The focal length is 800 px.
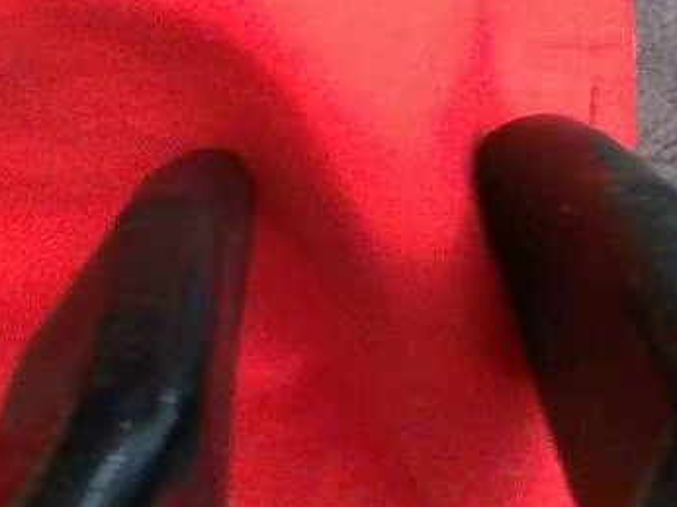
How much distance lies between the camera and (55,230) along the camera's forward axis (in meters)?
0.103

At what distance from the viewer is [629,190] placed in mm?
74

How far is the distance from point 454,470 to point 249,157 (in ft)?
0.134

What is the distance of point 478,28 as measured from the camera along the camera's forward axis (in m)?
0.096

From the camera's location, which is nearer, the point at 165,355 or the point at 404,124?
the point at 165,355

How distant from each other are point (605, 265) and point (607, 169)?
1.1 cm

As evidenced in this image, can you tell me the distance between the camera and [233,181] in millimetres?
79

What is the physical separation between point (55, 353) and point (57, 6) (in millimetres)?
45

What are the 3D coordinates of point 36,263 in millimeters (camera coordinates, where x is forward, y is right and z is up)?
(104, -41, -2)

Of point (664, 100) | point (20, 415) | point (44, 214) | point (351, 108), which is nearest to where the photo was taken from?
point (20, 415)

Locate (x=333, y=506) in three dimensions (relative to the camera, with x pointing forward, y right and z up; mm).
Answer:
(103, -1, -31)

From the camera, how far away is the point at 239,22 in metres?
0.080

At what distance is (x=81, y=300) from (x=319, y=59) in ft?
0.117

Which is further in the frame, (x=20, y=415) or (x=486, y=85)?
(x=486, y=85)

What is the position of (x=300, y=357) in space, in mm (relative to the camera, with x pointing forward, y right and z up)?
(100, -5, -13)

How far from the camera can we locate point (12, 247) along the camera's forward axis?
0.105 meters

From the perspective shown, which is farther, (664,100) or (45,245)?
(664,100)

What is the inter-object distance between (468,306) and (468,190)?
0.040 feet

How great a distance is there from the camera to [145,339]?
2.34 inches

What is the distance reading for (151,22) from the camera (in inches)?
3.27

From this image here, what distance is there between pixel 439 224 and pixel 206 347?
3.3cm

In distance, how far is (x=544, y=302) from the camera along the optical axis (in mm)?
78

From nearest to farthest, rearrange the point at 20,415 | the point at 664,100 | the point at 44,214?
the point at 20,415, the point at 44,214, the point at 664,100
